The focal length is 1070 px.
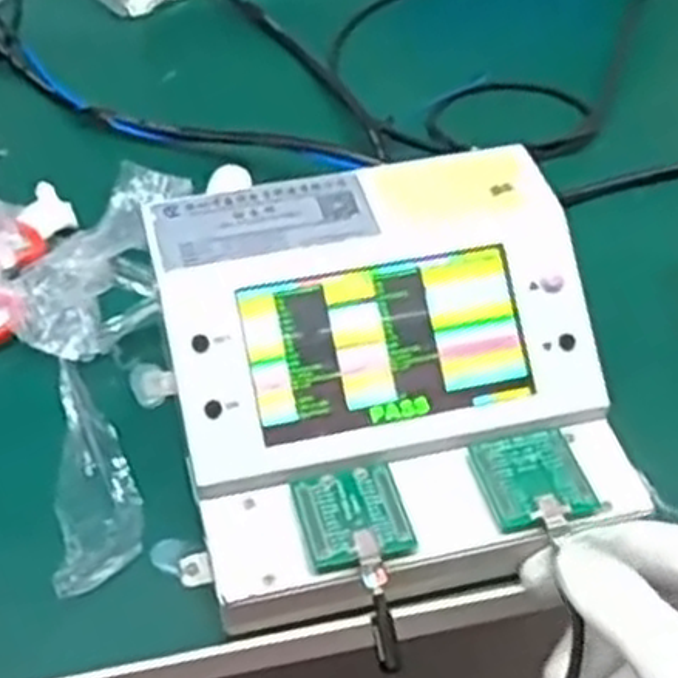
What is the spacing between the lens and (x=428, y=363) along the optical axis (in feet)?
1.41

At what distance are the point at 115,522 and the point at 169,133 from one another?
253 mm

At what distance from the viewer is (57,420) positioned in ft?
1.51

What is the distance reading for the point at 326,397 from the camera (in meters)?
0.42

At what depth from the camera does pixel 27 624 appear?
387 millimetres

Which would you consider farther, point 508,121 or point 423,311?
point 508,121

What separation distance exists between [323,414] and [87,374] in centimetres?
12.1

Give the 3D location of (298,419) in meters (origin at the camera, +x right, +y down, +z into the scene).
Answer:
(-0.016, 0.032, 0.416)

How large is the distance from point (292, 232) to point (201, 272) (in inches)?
1.64

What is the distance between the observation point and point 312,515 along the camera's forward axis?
39.9 cm

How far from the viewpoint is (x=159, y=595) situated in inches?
16.02

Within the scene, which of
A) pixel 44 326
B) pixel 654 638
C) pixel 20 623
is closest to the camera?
pixel 654 638

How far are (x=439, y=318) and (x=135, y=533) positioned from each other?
150 mm

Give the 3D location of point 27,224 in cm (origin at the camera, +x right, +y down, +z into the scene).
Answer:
(-15.8, -5.8, 53.6)

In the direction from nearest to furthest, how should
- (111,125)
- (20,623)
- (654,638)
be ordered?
(654,638) < (20,623) < (111,125)

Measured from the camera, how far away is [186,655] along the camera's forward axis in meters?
0.39

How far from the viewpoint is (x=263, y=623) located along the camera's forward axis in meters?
0.40

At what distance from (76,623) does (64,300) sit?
6.30 inches

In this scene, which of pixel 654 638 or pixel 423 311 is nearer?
pixel 654 638

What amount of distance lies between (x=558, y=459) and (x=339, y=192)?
0.14 meters

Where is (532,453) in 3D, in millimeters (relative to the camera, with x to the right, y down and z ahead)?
(76, 45, 420)

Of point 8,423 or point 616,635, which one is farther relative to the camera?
point 8,423

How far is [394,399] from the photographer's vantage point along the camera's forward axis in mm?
424
